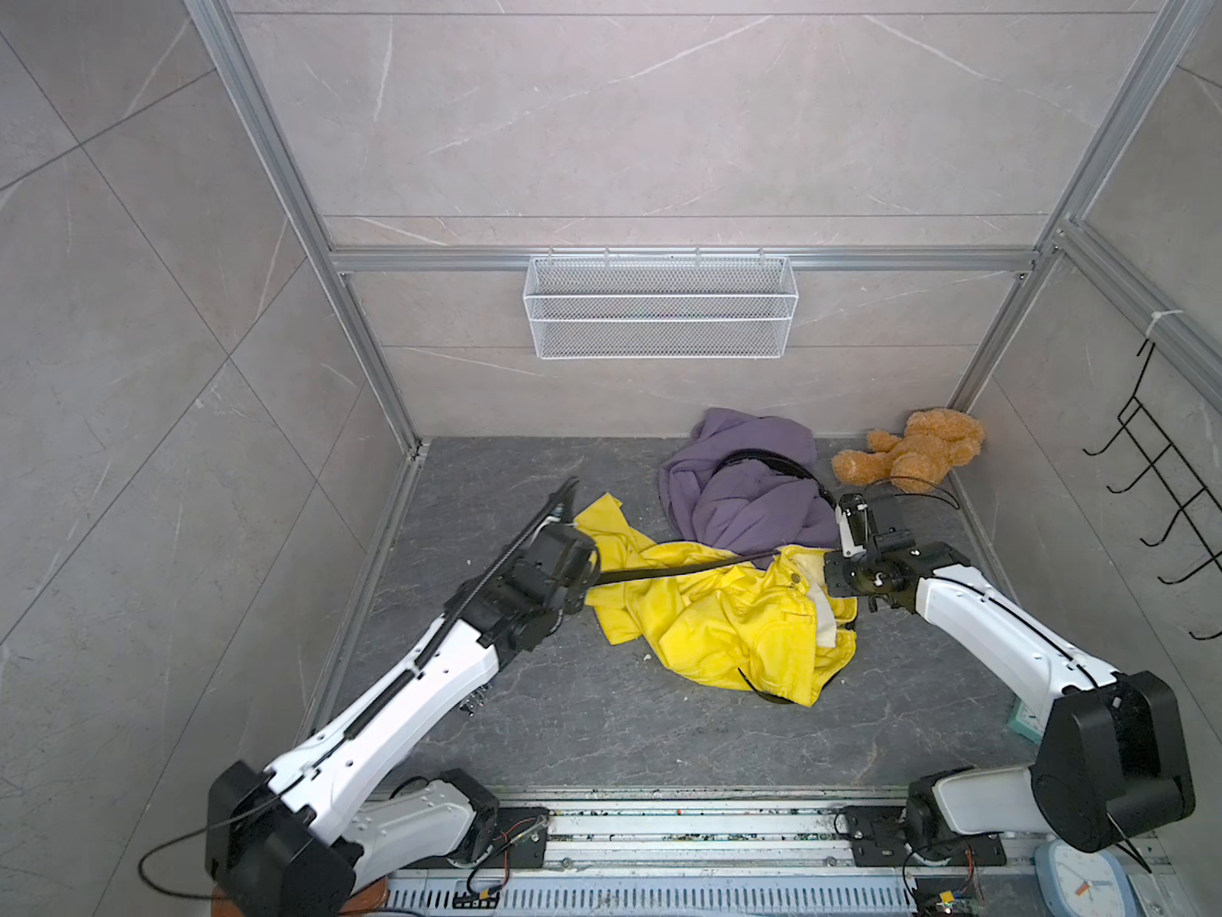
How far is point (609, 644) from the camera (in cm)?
92.8
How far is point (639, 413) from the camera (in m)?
1.202
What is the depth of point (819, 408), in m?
1.217
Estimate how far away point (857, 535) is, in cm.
71.2
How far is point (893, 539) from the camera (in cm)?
68.3
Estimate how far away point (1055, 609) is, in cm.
93.7
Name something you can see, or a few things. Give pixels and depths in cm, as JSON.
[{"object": "brown teddy bear", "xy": [933, 443], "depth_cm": 110.9}, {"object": "black wire hook rack", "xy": [1142, 434], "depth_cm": 78.6}]
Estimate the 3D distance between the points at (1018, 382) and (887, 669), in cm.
58.5
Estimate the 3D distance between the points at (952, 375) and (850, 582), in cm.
61.7
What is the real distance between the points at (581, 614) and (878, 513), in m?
0.523
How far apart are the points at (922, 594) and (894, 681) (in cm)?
37.1
